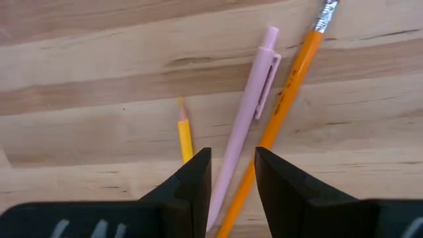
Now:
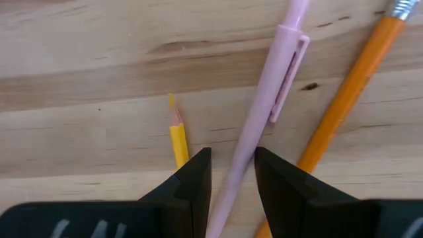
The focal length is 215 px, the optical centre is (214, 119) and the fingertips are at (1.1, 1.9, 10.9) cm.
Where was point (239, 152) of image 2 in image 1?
[231, 145]
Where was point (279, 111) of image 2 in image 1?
[261, 110]
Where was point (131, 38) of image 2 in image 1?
[153, 54]
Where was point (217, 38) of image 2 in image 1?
[215, 55]
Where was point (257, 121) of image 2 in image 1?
[244, 118]
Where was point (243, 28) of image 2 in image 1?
[233, 48]
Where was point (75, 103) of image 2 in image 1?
[106, 103]
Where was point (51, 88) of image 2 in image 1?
[90, 92]
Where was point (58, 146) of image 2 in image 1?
[87, 139]
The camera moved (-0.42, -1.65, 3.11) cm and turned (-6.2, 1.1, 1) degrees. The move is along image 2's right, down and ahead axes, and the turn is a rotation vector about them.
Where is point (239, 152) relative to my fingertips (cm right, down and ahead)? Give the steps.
Same point in image 1: (231, 145)
Lens distortion: small
With the camera's turn undone = (231, 145) rotated by (6.2, -1.1, -1) degrees = (227, 121)
Disparity in y = 121 - 152 = -31 px
Pixels from centre = 121 - 119 = 2 px
Depth = (focal length × move down - pixels from centre × move ahead) / disparity = (215 × (-1.65) - 2 × 3.11) / (-31) = (-354.75 - 6.22) / (-31) = -360.97 / (-31) = 11.6 cm
Right of the camera = (x - centre x) × depth / focal length = (239 - 214) × 11.6 / 215 = 1.3 cm
Down from the camera = (y - centre y) × depth / focal length = (152 - 119) × 11.6 / 215 = 1.8 cm
Offset = (right, down, depth) - fingertips = (1.3, 1.8, 11.6) - (1.1, 1.9, 10.9) = (0.2, -0.1, 0.7) cm
Would the fingertips close on that exact spot? maybe
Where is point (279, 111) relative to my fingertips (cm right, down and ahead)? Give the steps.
Same point in image 1: (261, 110)
Lens distortion: small
With the camera's turn undone = (261, 110) rotated by (6.2, -1.1, -1) degrees = (257, 86)
Disparity in y = 86 - 111 = -25 px
Pixels from centre = 86 - 119 = -33 px
Depth = (focal length × move down - pixels from centre × move ahead) / disparity = (215 × (-1.65) - (-33) × 3.11) / (-25) = (-354.75 - (-102.63)) / (-25) = -252.12 / (-25) = 10.1 cm
Right of the camera = (x - centre x) × depth / focal length = (279 - 214) × 10.1 / 215 = 3.1 cm
Down from the camera = (y - centre y) × depth / focal length = (111 - 119) × 10.1 / 215 = -0.4 cm
Offset = (right, down, depth) - fingertips = (3.1, -0.4, 10.1) - (1.1, 1.9, 10.9) = (2.0, -2.3, -0.8) cm
Would the fingertips close on that exact spot? no
